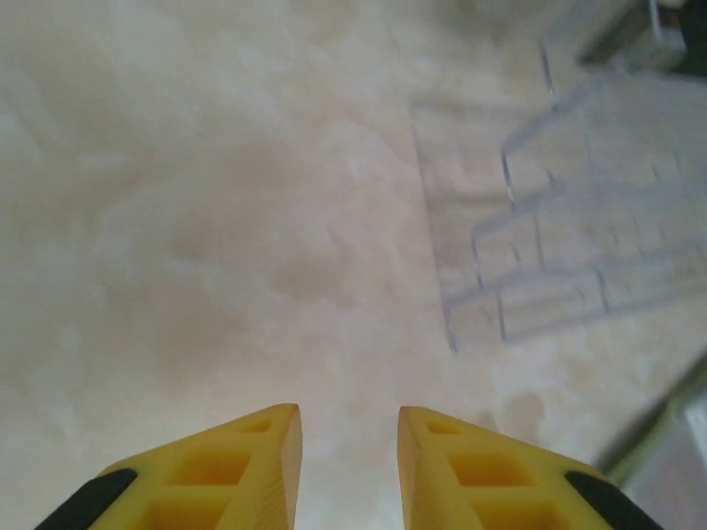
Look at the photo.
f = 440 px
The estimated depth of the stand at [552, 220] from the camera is 21 cm.
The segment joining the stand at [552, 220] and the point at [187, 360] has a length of 18 cm.
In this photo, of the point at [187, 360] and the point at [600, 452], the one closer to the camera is the point at [187, 360].
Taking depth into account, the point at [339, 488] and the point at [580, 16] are 27 cm apart.
